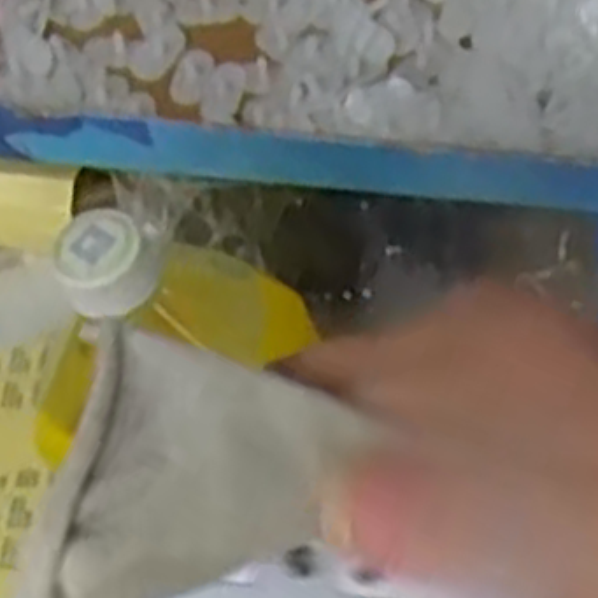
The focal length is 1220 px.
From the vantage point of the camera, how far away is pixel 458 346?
190 mm

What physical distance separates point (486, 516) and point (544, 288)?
0.42 meters

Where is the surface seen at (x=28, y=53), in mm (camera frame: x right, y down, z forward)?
(-116, -106, 550)

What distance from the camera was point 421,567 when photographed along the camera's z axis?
0.18 metres

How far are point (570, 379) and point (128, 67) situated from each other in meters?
0.40

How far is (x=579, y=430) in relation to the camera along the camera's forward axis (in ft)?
0.60

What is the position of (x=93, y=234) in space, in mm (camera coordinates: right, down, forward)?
(-61, -19, 380)

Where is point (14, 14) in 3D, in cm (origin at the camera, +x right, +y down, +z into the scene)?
(-12.4, -12.5, 56.1)

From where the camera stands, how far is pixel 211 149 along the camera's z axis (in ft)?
1.61

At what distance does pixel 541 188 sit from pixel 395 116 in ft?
0.23

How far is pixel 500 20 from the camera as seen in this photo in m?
0.52

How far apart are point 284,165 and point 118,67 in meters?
0.11

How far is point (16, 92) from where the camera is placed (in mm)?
542

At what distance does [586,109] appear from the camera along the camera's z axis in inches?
18.90

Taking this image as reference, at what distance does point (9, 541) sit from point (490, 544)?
0.42 meters

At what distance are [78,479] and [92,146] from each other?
34.7 centimetres

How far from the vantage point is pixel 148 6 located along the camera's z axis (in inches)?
22.34

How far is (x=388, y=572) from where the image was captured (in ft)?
0.59
